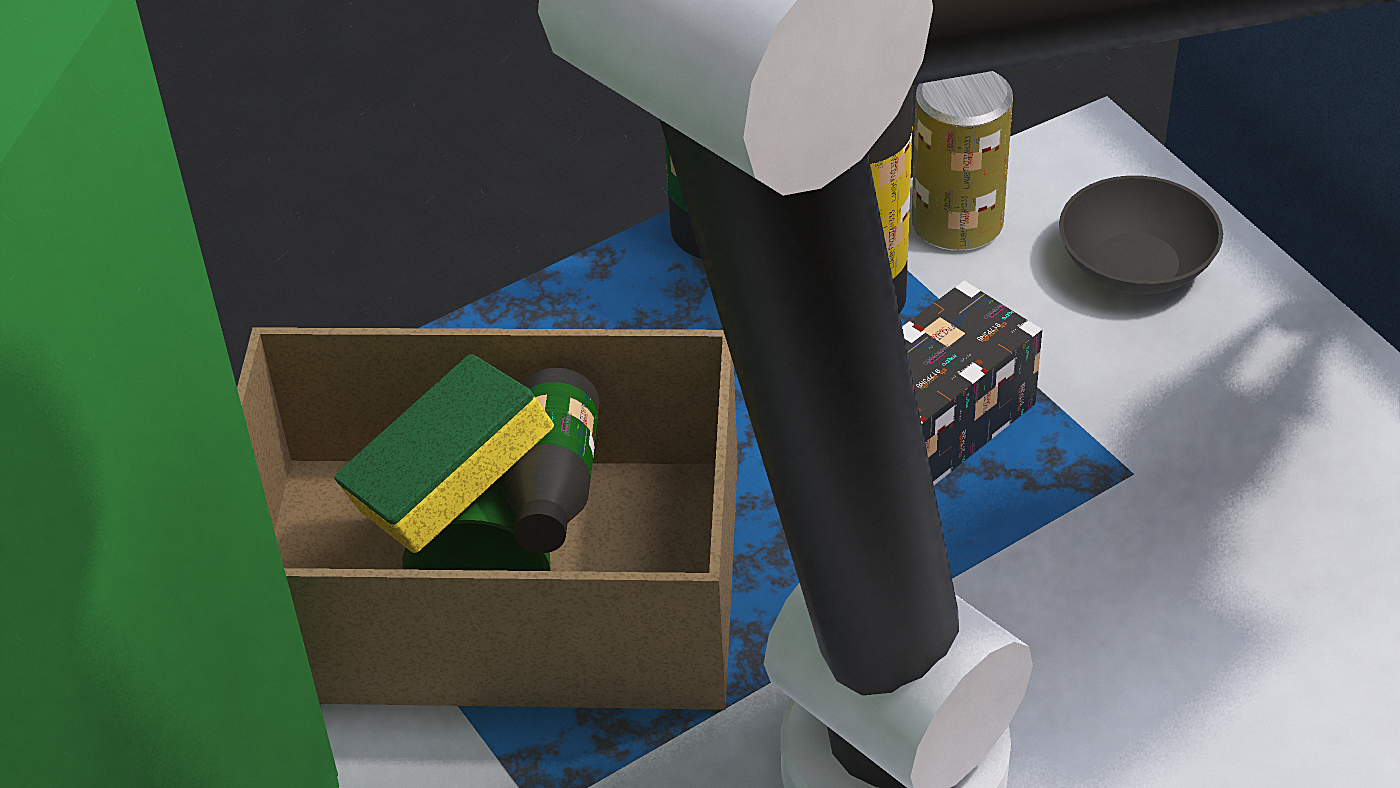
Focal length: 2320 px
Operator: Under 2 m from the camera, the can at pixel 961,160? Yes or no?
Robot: yes
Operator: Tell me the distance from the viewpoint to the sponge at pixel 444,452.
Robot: 1.34 m
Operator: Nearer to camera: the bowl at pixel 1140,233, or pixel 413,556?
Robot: pixel 413,556
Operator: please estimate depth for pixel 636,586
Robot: 1.30 m
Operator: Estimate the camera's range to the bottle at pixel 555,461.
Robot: 1.36 m
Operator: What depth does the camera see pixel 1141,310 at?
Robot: 1.60 m
